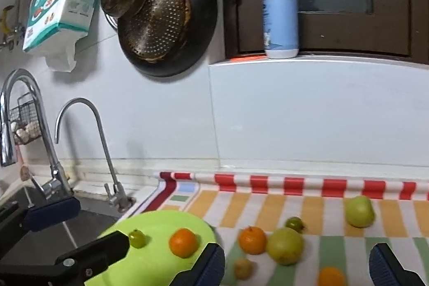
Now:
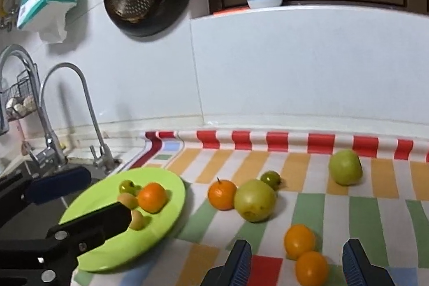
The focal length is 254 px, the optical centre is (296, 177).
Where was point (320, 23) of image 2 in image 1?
[335, 77]
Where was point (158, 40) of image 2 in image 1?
[176, 82]
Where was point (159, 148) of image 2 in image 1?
[174, 189]
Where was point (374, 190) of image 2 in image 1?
[385, 230]
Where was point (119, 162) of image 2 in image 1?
[132, 200]
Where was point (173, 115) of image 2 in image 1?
[188, 156]
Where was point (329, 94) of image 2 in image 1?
[341, 142]
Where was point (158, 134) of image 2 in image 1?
[174, 175]
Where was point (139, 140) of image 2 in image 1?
[152, 179]
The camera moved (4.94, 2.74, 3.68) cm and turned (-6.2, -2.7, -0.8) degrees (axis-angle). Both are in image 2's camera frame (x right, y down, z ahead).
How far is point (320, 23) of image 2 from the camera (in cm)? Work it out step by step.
Match in image 1: (335, 77)
Lens distortion: too large to triangulate
Depth ≈ 33.4 cm
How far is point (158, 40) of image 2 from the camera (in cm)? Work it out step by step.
Match in image 1: (176, 82)
Lens distortion: too large to triangulate
Depth ≈ 37.6 cm
